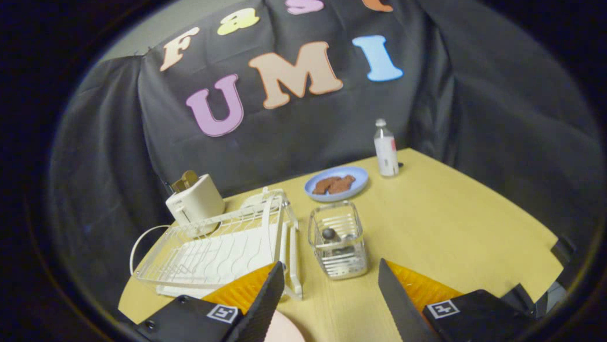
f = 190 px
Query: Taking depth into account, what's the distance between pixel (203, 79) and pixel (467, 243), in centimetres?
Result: Around 112.9 centimetres.
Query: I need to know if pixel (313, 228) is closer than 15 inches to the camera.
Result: Yep.
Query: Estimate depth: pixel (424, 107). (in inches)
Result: Roughly 27.7 inches from the viewpoint.
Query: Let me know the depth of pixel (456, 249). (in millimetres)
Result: It's 200 millimetres away.
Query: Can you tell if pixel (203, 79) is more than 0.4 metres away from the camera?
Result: Yep.
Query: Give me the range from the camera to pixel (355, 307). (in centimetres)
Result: The depth is 17.6 centimetres.
